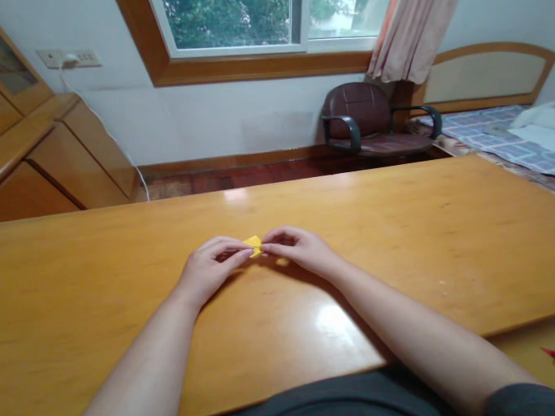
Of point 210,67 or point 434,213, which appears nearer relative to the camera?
point 434,213

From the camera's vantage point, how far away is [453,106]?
1755mm

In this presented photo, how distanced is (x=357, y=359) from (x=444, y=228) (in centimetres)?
35.6

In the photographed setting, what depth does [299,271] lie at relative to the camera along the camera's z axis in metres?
0.43

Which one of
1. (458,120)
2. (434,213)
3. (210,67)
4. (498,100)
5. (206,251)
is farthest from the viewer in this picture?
(498,100)

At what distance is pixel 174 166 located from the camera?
6.273 ft

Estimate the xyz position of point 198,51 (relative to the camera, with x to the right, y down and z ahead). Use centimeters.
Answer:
(-40.8, -106.6, 135.5)

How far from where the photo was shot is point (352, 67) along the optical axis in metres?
1.57

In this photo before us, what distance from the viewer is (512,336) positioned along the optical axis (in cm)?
57.2

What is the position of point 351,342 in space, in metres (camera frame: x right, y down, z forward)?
(0.099, 0.240, 0.331)

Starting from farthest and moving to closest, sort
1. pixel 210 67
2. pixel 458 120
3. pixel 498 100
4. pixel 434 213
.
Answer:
pixel 498 100 > pixel 458 120 > pixel 210 67 > pixel 434 213

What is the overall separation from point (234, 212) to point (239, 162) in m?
1.45

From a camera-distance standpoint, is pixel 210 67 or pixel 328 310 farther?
pixel 210 67

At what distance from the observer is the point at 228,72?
147.0 cm

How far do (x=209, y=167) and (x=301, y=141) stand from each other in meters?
0.74

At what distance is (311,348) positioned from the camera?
0.32 metres

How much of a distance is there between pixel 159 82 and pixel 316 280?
1.67 metres

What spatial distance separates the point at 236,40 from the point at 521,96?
14.905 ft

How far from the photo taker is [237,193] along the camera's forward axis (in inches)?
23.63

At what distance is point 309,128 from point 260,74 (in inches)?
22.05

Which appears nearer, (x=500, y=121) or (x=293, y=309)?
(x=293, y=309)

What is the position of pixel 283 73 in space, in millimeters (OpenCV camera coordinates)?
(37, -1045, 1526)

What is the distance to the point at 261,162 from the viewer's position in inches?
74.50
